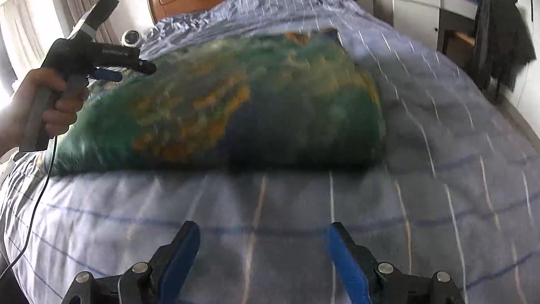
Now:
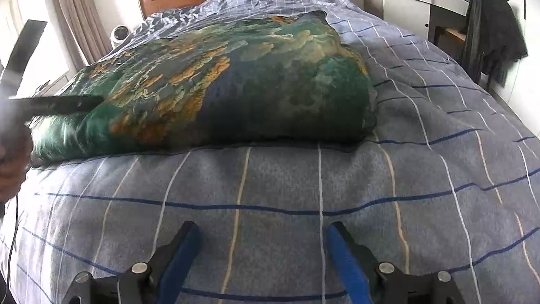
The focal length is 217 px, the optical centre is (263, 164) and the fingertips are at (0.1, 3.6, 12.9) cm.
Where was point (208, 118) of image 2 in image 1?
[228, 145]
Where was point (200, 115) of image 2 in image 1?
[221, 142]
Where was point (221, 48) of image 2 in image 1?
[241, 74]
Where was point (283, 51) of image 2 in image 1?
[300, 81]
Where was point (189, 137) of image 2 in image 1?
[208, 160]
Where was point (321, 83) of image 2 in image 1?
[335, 117]
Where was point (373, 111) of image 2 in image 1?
[382, 139]
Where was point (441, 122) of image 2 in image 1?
[448, 147]
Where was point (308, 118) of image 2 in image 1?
[322, 146]
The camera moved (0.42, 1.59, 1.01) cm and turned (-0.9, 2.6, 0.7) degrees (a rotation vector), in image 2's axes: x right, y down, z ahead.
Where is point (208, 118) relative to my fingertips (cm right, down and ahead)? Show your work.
In image 1: (228, 145)
Lens distortion: small
With the camera's turn undone = (228, 145) rotated by (0.9, -2.6, -0.7) degrees = (218, 142)
Shift in y = 142 - 118 = 24 px
Pixels from centre = 142 - 164 = -22 px
Depth = (focal length * move down - pixels from centre * move ahead) / shift = (217 * 1.59 - (-22) * 1.01) / 24 = (345.03 - (-22.22)) / 24 = 367.25 / 24 = 15.3 cm
Right of the camera = (x - centre x) * depth / focal length = (208 - 263) * 15.3 / 217 = -3.9 cm
Down from the camera = (y - centre y) * depth / focal length = (118 - 164) * 15.3 / 217 = -3.2 cm
Offset = (right, down, depth) - fingertips = (-3.9, -3.2, 15.3) - (0.1, 3.6, 12.9) = (-4.0, -6.8, 2.4) cm
Between the fingers? no
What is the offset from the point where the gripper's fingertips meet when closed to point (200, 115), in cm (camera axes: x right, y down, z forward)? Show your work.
In image 1: (221, 142)
Lens distortion: small
With the camera's turn undone = (221, 142) rotated by (0.9, -2.6, -0.7) degrees = (210, 139)
Shift in y = 139 - 115 = 24 px
Pixels from centre = 139 - 164 = -25 px
Depth = (focal length * move down - pixels from centre * move ahead) / shift = (217 * 1.59 - (-25) * 1.01) / 24 = (345.03 - (-25.25)) / 24 = 370.28 / 24 = 15.4 cm
Right of the camera ≈ -4.7 cm
Down from the camera ≈ -3.6 cm
Offset = (right, down, depth) - fingertips = (-4.7, -3.6, 15.4) - (0.1, 3.6, 12.9) = (-4.8, -7.2, 2.5) cm
Between the fingers? no
